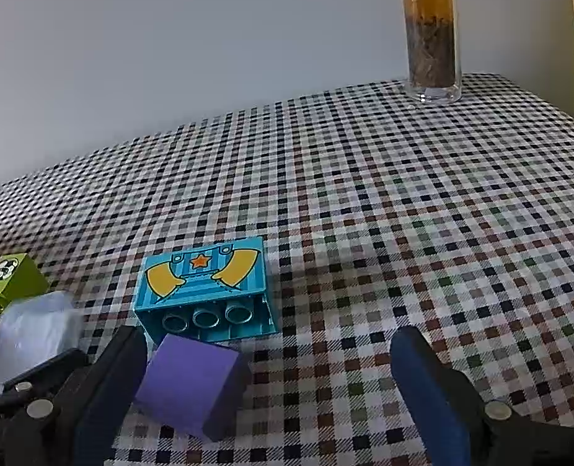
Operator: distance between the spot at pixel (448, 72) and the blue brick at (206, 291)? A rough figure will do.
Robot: The segment joining the spot at pixel (448, 72) and the blue brick at (206, 291) has a length of 321 mm.
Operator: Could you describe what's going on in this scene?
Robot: A dark two-fingered gripper is reaching over a surface covered in checked cloth, with a few colourful toy blocks near its left finger. A clear container with dark and amber contents stands at the back, in front of a plain pale wall.
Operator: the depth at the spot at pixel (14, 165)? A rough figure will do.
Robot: The spot at pixel (14, 165) has a depth from the camera of 408 mm.
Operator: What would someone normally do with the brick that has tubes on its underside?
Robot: It is a toy building brick, normally snapped together with other bricks to build things.
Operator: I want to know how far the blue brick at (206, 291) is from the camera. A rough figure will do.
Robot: The distance from the camera to the blue brick at (206, 291) is 162 mm.
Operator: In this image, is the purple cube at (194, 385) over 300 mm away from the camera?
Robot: No.
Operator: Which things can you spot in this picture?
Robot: I can see a purple block, a blue toy brick with a printed design, part of a green block, a whitish blurry object, a clear container and dark gripper fingers on a checked cloth.
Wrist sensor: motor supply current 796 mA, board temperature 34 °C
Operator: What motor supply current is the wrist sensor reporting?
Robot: 796 mA
